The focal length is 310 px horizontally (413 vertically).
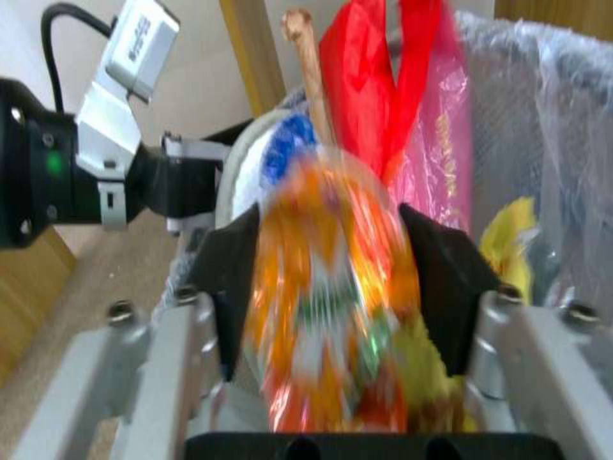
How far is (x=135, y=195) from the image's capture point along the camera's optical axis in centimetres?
18.6

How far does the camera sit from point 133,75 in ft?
0.53

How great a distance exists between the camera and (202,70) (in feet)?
3.07

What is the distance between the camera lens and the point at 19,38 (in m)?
0.88

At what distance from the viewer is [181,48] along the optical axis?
895 mm

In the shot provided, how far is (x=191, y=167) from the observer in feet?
0.57

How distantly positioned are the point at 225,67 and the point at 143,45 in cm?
85.0

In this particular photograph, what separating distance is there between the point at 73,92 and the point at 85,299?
534 mm

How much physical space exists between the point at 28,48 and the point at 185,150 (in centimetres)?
109.4

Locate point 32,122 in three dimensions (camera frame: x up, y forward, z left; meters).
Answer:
(0.040, 0.163, 0.145)

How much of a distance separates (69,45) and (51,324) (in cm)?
60.4

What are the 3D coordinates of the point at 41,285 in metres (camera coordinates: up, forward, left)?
(-0.109, 0.711, 0.617)

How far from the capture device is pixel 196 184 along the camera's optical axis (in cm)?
17.5

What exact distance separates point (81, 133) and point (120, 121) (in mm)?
20

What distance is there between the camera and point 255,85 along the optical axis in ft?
1.40

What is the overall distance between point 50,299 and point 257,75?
0.67 metres

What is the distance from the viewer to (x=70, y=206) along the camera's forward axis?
0.18 meters

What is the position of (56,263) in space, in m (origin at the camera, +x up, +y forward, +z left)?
(-0.075, 0.768, 0.628)
